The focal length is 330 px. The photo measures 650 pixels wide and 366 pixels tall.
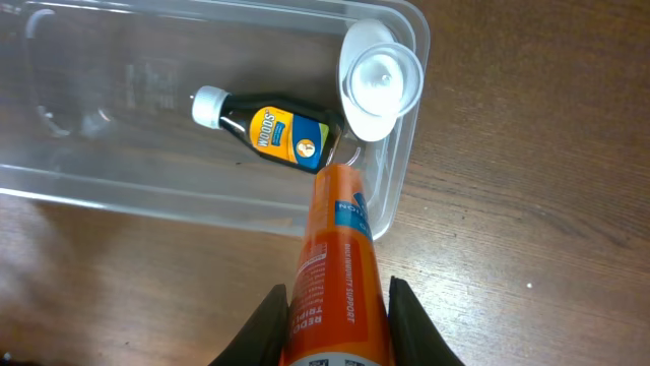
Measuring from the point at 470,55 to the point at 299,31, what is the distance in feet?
0.441

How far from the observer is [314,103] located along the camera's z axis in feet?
0.894

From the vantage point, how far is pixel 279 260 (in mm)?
322

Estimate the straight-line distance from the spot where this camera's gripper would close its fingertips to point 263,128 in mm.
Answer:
170

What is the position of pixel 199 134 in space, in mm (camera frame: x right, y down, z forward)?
(-107, -41, 287)

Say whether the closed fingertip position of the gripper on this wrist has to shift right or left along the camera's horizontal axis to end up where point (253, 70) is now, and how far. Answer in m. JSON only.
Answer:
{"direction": "left", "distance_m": 0.056}

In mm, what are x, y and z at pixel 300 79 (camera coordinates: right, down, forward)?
(-18, -83, 267)

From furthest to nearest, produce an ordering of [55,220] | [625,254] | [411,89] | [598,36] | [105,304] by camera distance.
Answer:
[105,304]
[55,220]
[625,254]
[598,36]
[411,89]

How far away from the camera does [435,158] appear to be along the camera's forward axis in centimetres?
28.0

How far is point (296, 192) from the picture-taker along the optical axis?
299mm

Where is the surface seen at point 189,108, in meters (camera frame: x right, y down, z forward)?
(-0.113, -0.063, 0.281)

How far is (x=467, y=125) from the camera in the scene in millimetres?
270

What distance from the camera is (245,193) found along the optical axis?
302mm

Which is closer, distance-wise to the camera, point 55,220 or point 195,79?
point 195,79

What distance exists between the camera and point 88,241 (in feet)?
1.083

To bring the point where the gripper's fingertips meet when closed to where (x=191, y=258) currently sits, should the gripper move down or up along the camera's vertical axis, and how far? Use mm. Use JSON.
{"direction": "down", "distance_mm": 42}

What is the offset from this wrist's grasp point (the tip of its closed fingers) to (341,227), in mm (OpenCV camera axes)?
(6, -21, 3)

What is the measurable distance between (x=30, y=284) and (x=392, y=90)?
0.432m

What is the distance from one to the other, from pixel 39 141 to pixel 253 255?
8.78 inches

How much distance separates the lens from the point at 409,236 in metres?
0.305

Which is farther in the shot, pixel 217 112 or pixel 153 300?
pixel 153 300

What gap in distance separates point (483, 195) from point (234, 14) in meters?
0.256

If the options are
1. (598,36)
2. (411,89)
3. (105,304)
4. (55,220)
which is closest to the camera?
(411,89)

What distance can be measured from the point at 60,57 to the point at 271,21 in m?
0.183

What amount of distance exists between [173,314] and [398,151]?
0.290m

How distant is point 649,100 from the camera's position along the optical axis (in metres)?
0.255

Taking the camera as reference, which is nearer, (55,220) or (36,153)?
(36,153)
